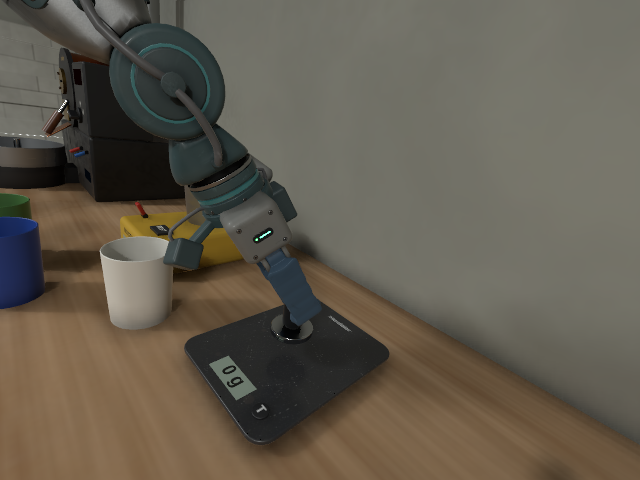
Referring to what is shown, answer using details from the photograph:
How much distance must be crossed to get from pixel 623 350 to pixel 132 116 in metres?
0.544

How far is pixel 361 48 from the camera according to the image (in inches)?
21.78

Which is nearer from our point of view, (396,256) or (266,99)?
(396,256)

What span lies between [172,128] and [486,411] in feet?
1.449

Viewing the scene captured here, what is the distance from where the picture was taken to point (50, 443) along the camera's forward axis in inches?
10.43

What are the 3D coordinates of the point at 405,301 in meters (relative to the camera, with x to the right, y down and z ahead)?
(0.154, 0.111, 0.561)

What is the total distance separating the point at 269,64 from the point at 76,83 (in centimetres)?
50.4

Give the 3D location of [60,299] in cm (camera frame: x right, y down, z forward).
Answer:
(-36.9, 8.5, 44.3)

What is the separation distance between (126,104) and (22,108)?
289.9 centimetres

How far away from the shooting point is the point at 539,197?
397mm

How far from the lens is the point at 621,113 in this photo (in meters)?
0.335

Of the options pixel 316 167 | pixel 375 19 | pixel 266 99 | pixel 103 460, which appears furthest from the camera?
pixel 266 99

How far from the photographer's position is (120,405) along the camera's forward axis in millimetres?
307

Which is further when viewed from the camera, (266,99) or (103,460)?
(266,99)

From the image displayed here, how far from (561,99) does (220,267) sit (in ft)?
1.896

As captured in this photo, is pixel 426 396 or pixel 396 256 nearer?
pixel 426 396

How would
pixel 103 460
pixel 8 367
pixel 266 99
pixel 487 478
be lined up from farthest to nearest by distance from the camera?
pixel 266 99, pixel 8 367, pixel 487 478, pixel 103 460

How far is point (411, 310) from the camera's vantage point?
1.819ft

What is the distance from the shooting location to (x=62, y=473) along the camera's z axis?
0.246 m

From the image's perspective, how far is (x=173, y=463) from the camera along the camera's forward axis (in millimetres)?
265

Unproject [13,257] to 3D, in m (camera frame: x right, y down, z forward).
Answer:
(-0.389, 0.022, 0.395)

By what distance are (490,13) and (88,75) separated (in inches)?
33.08

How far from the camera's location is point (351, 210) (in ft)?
2.037
